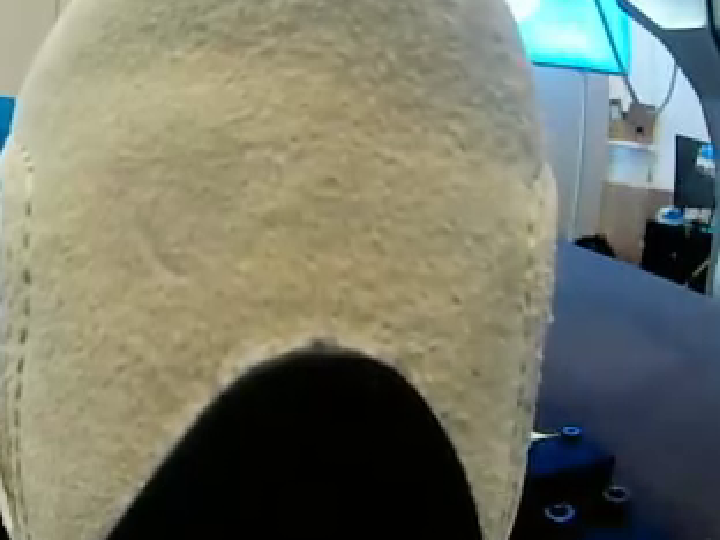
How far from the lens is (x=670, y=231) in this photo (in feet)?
6.850

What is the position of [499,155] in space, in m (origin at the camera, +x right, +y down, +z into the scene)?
(0.020, -0.015, 0.066)

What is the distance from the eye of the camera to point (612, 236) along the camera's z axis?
105.92 inches

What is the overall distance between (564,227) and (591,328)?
2.695 m

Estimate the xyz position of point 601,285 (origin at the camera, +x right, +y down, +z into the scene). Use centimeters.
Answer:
(19.2, 1.5, 35.3)

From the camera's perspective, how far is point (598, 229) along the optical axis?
2763 millimetres

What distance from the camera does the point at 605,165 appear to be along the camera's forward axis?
2728mm

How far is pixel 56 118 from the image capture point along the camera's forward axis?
5.3 cm

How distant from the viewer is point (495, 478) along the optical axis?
67 mm

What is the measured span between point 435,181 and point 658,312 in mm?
313

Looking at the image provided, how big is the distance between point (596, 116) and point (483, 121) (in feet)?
10.054

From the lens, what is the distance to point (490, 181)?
0.065 m

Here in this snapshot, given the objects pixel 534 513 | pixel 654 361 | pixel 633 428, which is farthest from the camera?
pixel 654 361

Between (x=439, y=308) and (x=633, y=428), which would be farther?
(x=633, y=428)

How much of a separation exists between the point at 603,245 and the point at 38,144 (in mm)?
2772

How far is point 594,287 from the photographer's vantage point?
34.7 cm

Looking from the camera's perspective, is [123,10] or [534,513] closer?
[123,10]

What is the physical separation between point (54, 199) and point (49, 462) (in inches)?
1.40

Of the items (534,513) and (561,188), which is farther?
(561,188)

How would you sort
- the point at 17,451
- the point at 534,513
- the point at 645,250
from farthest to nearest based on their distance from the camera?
1. the point at 645,250
2. the point at 534,513
3. the point at 17,451

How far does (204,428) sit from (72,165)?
0.121ft

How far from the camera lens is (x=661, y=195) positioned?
2.459m

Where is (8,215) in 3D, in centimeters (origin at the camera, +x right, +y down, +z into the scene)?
(-4.7, -0.7, 5.3)
